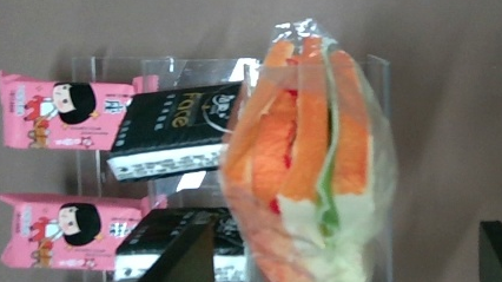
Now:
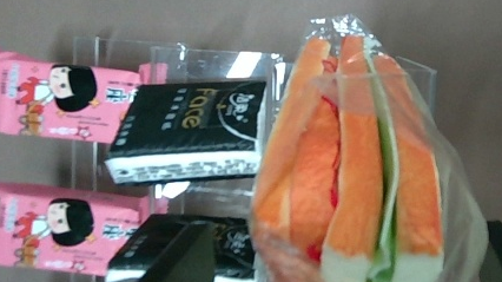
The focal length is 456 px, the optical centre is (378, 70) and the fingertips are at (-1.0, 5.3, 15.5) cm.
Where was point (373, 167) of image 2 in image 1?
[321, 137]
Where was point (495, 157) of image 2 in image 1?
[467, 141]
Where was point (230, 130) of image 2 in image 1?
[214, 126]
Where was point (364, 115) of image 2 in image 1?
[317, 99]
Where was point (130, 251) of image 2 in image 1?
[134, 239]
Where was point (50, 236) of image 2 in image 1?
[62, 238]
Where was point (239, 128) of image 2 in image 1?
[222, 123]
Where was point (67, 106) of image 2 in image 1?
[70, 119]
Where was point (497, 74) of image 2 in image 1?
[463, 65]
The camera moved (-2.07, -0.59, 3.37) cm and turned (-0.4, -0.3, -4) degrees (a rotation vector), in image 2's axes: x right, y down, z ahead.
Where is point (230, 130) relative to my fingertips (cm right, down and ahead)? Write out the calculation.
Match in image 1: (214, 126)
Lens distortion: small
Corrected for the turn = (214, 126) rotated by (0.4, 0.3, 4) degrees = (213, 111)
Shift in y = 111 - 130 = -19 px
Pixels from centre = 111 - 70 = 41 px
Depth = (focal length × move down - pixels from centre × move ahead) / shift = (456 × (-0.59) - 41 × 3.37) / (-19) = (-269.04 - 138.17) / (-19) = -407.21 / (-19) = 21.4 cm
Right of the camera = (x - centre x) × depth / focal length = (230 - 378) × 21.4 / 456 = -6.9 cm
Down from the camera = (y - centre y) × depth / focal length = (130 - 70) × 21.4 / 456 = 2.8 cm
Offset = (right, down, depth) - fingertips = (-6.9, 2.8, 21.4) - (-1.0, 5.3, 15.5) = (-5.9, -2.5, 5.9) cm
Between the fingers? no
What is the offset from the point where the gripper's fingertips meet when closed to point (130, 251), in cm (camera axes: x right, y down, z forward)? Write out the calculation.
Match in image 1: (134, 239)
Lens distortion: small
Corrected for the turn = (134, 239) rotated by (0.4, 0.3, 4) degrees = (127, 218)
Shift in y = 218 - 251 = -33 px
Pixels from centre = 218 - 70 = 148 px
Depth = (focal length × move down - pixels from centre × move ahead) / shift = (456 × (-0.59) - 148 × 3.37) / (-33) = (-269.04 - 498.76) / (-33) = -767.8 / (-33) = 23.3 cm
Right of the camera ≈ -12.9 cm
Down from the camera ≈ 9.4 cm
Offset = (right, down, depth) - fingertips = (-12.9, 9.4, 23.3) - (-1.0, 5.3, 15.5) = (-11.9, 4.1, 7.8) cm
Between the fingers? no
